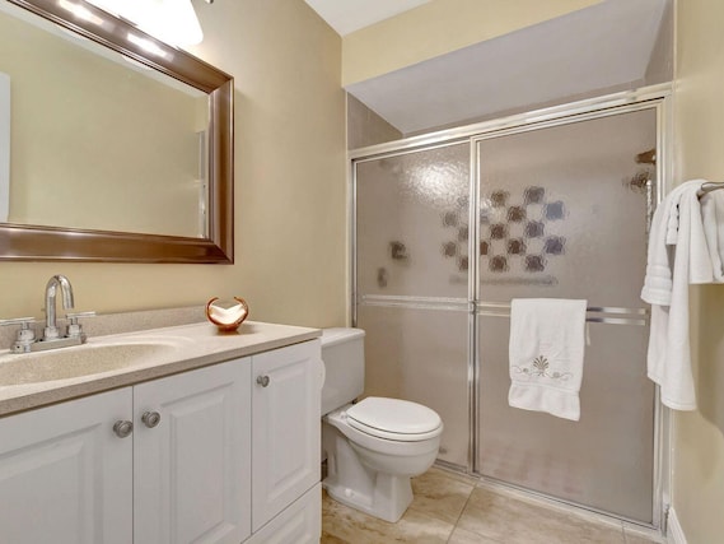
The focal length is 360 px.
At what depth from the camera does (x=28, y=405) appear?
59 centimetres

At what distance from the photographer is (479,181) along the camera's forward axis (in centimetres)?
192

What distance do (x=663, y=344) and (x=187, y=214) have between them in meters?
1.75

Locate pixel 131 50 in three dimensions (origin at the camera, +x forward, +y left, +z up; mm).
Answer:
(1182, 791, 759)

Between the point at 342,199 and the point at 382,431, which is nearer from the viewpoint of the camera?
the point at 382,431

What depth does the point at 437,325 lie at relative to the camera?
2.06 m

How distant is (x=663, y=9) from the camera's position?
1.62 meters

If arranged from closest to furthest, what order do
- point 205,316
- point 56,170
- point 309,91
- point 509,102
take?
point 56,170, point 205,316, point 309,91, point 509,102

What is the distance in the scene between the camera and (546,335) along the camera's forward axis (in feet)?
5.58

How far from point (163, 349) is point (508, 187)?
169 centimetres

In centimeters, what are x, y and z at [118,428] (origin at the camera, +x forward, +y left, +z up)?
(70, 49, -32)

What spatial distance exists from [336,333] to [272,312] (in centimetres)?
38

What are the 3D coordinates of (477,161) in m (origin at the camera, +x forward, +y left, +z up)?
(1.92, -0.61, 0.59)

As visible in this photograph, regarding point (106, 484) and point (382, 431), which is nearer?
point (106, 484)

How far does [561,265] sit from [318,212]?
1.28m

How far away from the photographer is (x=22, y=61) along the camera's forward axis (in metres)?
0.96

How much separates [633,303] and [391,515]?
4.64ft

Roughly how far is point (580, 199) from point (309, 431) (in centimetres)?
156

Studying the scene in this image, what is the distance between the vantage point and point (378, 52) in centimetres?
213

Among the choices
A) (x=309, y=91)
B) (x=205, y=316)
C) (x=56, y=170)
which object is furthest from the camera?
(x=309, y=91)

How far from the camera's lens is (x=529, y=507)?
5.66ft

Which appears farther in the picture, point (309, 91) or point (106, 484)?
point (309, 91)

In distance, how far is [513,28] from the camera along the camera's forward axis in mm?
1767
